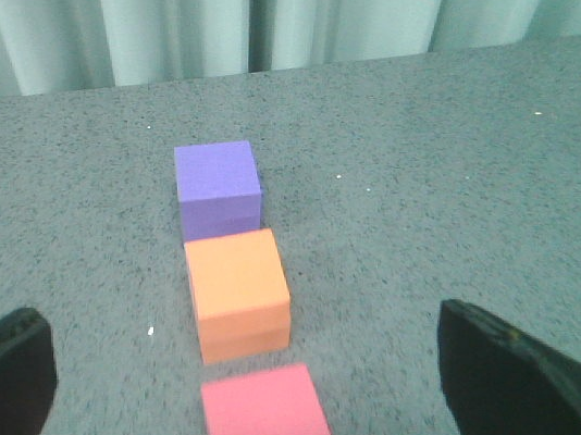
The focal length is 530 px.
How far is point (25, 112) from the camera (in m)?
0.54
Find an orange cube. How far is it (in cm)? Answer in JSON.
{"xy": [240, 297], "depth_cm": 32.2}
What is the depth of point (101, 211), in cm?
45.1
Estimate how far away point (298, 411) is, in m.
0.28
